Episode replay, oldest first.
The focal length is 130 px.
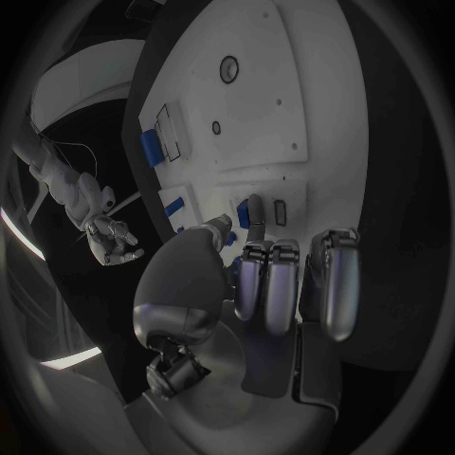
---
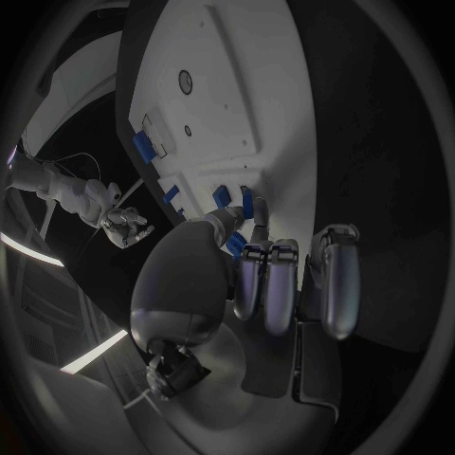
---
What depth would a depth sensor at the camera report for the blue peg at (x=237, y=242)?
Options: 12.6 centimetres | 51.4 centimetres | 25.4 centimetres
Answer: 25.4 centimetres
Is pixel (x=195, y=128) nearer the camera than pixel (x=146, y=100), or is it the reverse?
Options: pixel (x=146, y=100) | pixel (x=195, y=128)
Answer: pixel (x=195, y=128)
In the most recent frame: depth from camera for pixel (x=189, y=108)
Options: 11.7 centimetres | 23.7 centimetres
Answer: 11.7 centimetres
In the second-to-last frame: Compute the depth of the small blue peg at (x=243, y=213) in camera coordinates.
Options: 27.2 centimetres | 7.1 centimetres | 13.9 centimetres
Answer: 13.9 centimetres
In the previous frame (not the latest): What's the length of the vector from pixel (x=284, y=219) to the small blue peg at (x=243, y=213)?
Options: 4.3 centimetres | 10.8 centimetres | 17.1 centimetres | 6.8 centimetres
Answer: 4.3 centimetres
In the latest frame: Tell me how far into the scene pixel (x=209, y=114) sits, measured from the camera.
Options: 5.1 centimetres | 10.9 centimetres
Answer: 10.9 centimetres
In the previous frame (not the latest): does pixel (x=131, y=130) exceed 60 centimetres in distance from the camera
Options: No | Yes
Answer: No
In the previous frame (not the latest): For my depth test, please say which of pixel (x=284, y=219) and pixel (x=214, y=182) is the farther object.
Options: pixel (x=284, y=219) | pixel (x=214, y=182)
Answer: pixel (x=214, y=182)
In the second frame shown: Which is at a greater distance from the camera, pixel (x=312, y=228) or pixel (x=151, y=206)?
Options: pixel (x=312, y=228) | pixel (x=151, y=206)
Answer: pixel (x=151, y=206)
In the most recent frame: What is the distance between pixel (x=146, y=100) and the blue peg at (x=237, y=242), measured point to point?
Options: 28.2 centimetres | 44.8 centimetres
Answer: 28.2 centimetres
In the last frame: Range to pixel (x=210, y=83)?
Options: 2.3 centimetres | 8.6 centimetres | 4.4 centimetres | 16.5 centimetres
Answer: 8.6 centimetres
